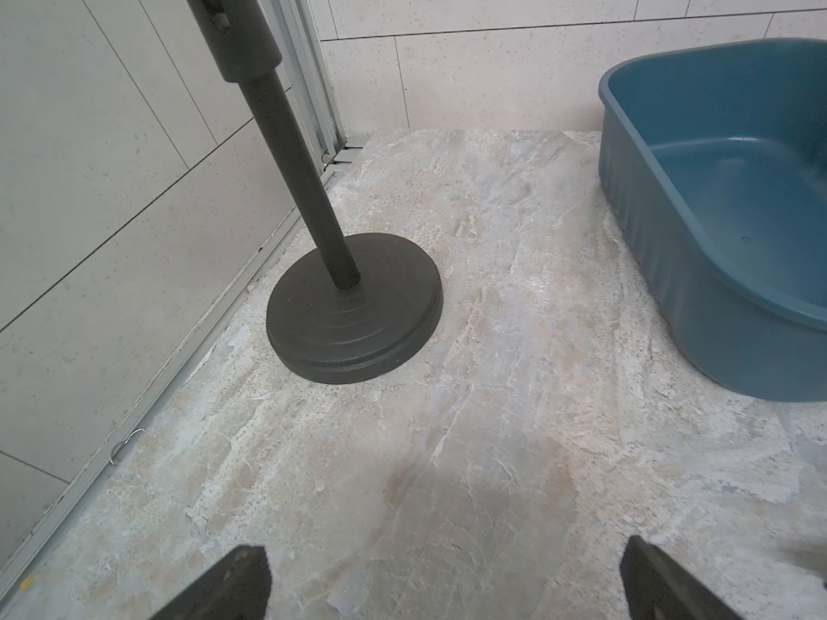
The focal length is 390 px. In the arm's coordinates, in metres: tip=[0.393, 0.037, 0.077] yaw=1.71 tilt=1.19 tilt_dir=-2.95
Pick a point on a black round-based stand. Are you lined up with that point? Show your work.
Black round-based stand: pixel (357, 300)
Where the gripper would land if lowered vertically: (468, 606)
Offset right in the picture ≈ -0.059 m
Offset up in the picture ≈ 0.140 m
Picture right, in the arm's axes = (cos(yaw), sin(yaw)) = (cos(1.71), sin(1.71)) = (-0.139, 0.990)
Picture up, in the arm's axes = (-sin(yaw), cos(yaw)) = (-0.990, -0.139)
Move = offset right × picture right + offset up × picture up = -0.059 × (-0.139, 0.990) + 0.140 × (-0.990, -0.139) = (-0.130, -0.078) m
Target = tip + move = (0.393, 0.037) + (-0.130, -0.078) = (0.263, -0.041) m
Distance to move = √((-0.130)² + (-0.078)²) = 0.152 m
Lined up (within 0.02 m)? 0.152 ≥ 0.02, so no
